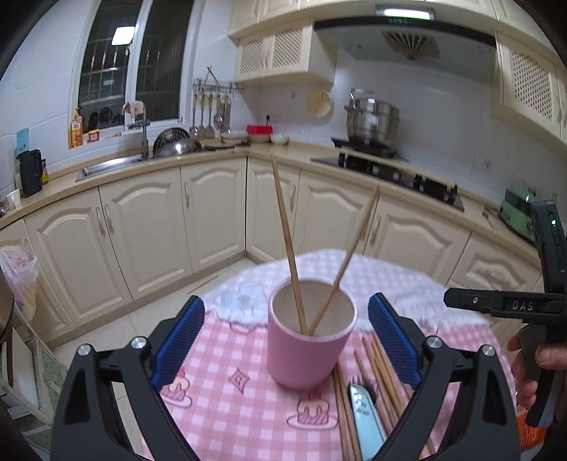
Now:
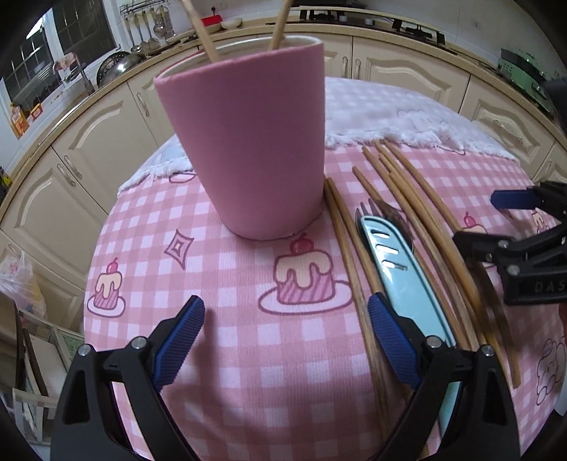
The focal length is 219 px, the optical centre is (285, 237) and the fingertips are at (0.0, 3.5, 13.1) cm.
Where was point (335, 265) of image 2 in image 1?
[330, 408]
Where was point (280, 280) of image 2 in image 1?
[300, 411]
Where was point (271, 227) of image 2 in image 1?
[298, 384]
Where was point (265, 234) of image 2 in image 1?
[294, 386]
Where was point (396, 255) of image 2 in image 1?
[364, 406]
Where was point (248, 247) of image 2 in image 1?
[284, 391]
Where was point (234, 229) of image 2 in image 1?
[277, 379]
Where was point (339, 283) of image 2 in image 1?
[331, 416]
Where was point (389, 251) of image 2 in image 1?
[361, 404]
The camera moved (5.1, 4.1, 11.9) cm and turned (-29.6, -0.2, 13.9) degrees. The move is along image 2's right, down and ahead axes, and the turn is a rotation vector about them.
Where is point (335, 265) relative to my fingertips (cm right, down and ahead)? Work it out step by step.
In image 1: (330, 408)
Lens distortion: too large to triangulate
Depth by eye ~ 12.9 cm
Right of the camera = (x - centre x) * depth / focal length = (335 - 285) * 12.9 / 219 = 2.9 cm
Down from the camera = (y - centre y) * depth / focal length = (265 - 237) * 12.9 / 219 = 1.6 cm
Offset = (right, down, depth) - fingertips = (2.9, 1.6, 12.9) - (0.0, 3.5, 13.1) = (2.9, -1.9, -0.2) cm
If I closed now, would that point be between the fingertips? maybe
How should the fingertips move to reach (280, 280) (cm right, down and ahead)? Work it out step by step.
In image 1: (300, 411)
Lens distortion: too large to triangulate
Depth by eye ~ 12.8 cm
Right of the camera = (x - centre x) * depth / focal length = (280 - 285) * 12.8 / 219 = -0.3 cm
Down from the camera = (y - centre y) * depth / focal length = (280 - 237) * 12.8 / 219 = 2.5 cm
Offset = (right, down, depth) - fingertips = (-0.3, 2.5, 12.8) - (0.0, 3.5, 13.1) = (-0.3, -1.0, -0.3) cm
If I closed now, would that point be between the fingertips? yes
